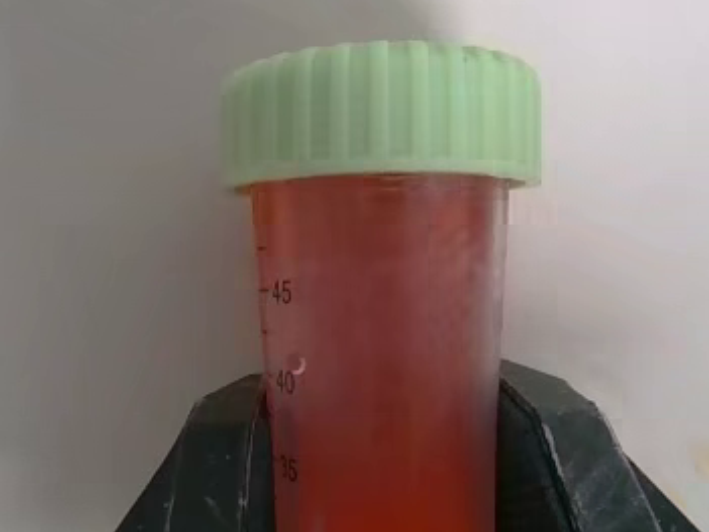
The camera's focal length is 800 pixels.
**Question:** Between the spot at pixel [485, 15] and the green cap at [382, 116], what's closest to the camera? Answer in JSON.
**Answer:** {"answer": "green cap at [382, 116]"}

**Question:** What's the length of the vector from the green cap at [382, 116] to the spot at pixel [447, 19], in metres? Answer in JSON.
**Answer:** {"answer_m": 0.036}

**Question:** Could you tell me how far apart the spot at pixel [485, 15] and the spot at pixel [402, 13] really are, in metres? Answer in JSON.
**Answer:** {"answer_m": 0.010}

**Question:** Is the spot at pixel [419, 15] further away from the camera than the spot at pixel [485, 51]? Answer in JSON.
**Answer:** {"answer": true}

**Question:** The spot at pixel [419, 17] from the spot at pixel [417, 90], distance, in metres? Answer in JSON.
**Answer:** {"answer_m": 0.033}

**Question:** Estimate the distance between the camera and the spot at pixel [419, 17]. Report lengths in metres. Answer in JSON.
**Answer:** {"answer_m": 0.103}

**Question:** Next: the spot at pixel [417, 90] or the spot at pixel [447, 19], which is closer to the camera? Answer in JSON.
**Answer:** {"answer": "spot at pixel [417, 90]"}

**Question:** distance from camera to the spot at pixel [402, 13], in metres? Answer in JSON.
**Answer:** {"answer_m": 0.103}

